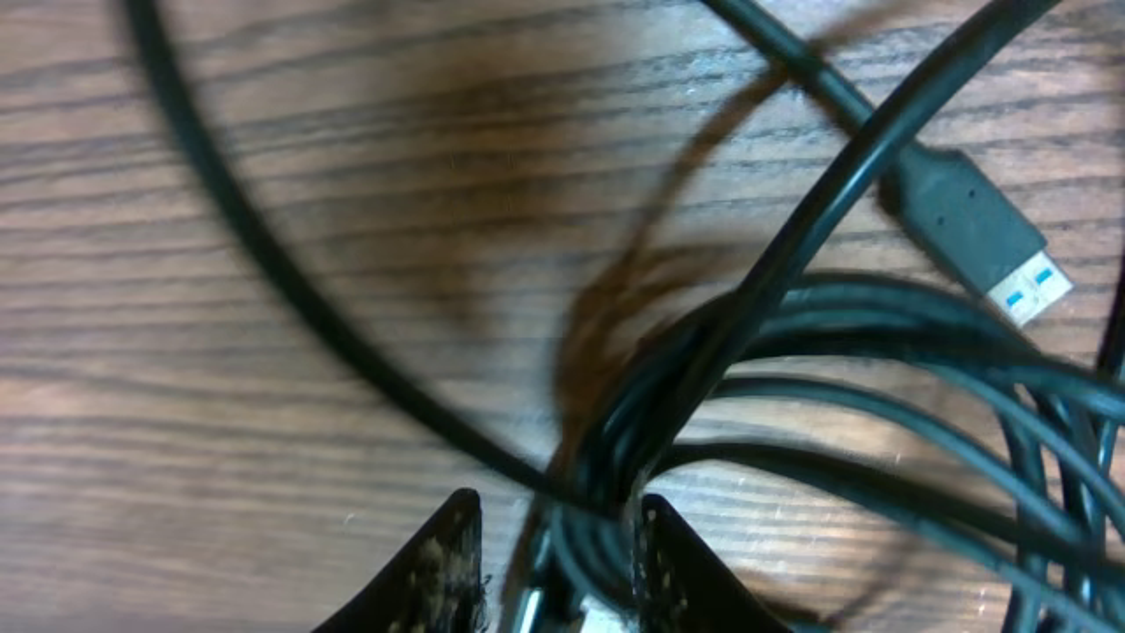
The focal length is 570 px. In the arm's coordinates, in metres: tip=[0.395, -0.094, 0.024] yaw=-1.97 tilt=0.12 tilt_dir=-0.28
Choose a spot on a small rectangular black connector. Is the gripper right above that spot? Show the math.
Small rectangular black connector: at (962, 220)
Going straight down, the gripper lands at: (562, 421)
Gap right in the image ≈ 0.073 m
Gap up in the image ≈ 0.046 m
Image right, in the arm's axes = (cos(yaw), sin(yaw)) = (cos(-1.97), sin(-1.97)) = (-0.389, -0.921)
Image up, in the arm's axes = (-sin(yaw), cos(yaw)) = (0.921, -0.389)
Move = gap right × image right + gap up × image up = 0.073 × (-0.389, -0.921) + 0.046 × (0.921, -0.389) = (0.014, -0.085) m
New position = tip + move = (0.395, -0.094) + (0.014, -0.085) = (0.409, -0.179) m
Distance to move = √(0.014² + (-0.085)²) = 0.086 m
Lined up (within 0.02 m)? 0.086 ≥ 0.02, so no
